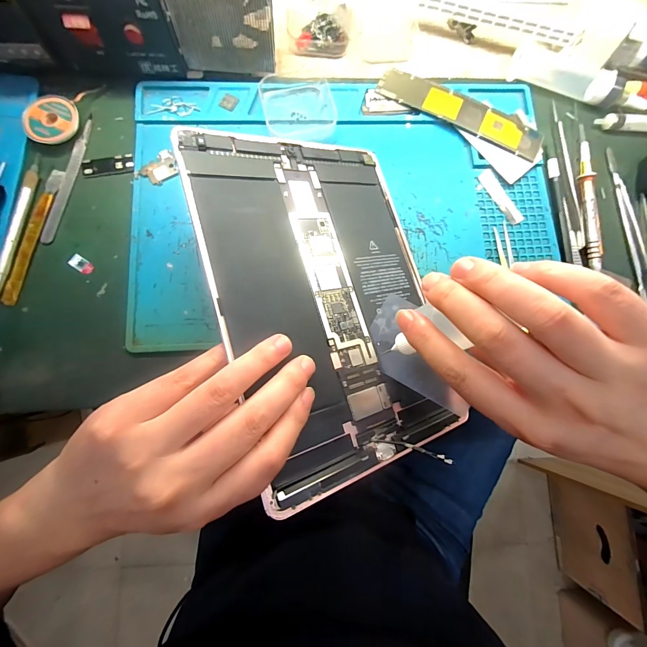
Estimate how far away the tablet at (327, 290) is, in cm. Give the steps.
Edge pixels: (181, 127), (282, 520)
True size across the view ≈ 29.7 cm
Size in the image = √((282 - 181)² + (520 - 127)²) = 406 px
Focal length ≈ 310 px
Depth = focal length × true size / size in the image = 310 × 29.7 / 406 = 22.7 cm
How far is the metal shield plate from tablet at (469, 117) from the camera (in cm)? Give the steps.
Edge pixels: (383, 75), (541, 147)
True size across the view ≈ 16.7 cm
Size in the image = √((541 - 383)² + (147 - 75)²) = 174 px
Depth = focal length × true size / size in the image = 310 × 16.7 / 174 = 29.8 cm
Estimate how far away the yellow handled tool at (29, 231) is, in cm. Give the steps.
Edge pixels: (56, 169), (5, 305)
True size across the view ≈ 12.0 cm
Size in the image = √((56 - 5)² + (305 - 169)²) = 145 px
Depth = focal length × true size / size in the image = 310 × 12.0 / 145 = 25.7 cm
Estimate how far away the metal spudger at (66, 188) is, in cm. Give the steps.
Edge pixels: (91, 118), (44, 244)
True size across the view ≈ 11.6 cm
Size in the image = √((91 - 44)² + (244 - 118)²) = 134 px
Depth = focal length × true size / size in the image = 310 × 11.6 / 134 = 26.8 cm
